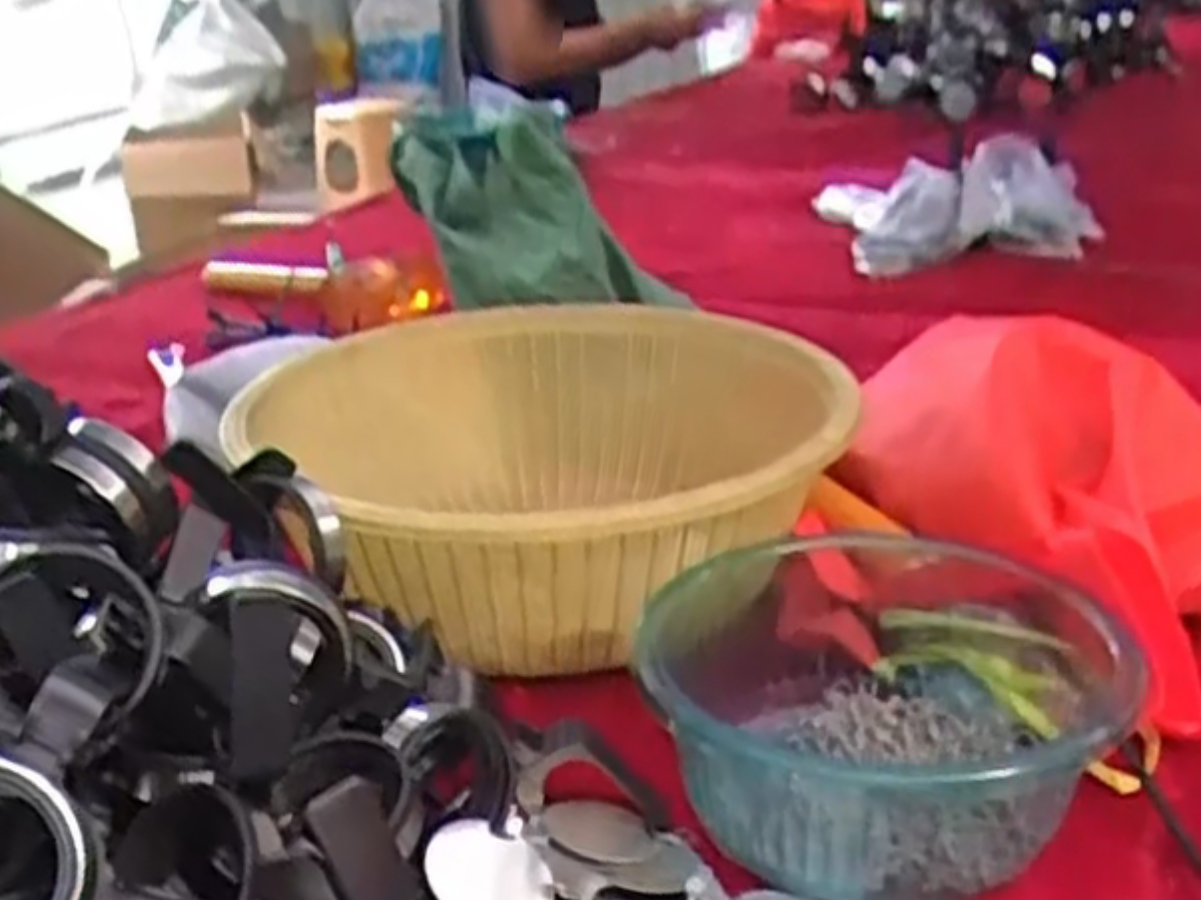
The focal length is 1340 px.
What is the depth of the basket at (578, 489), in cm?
82.0
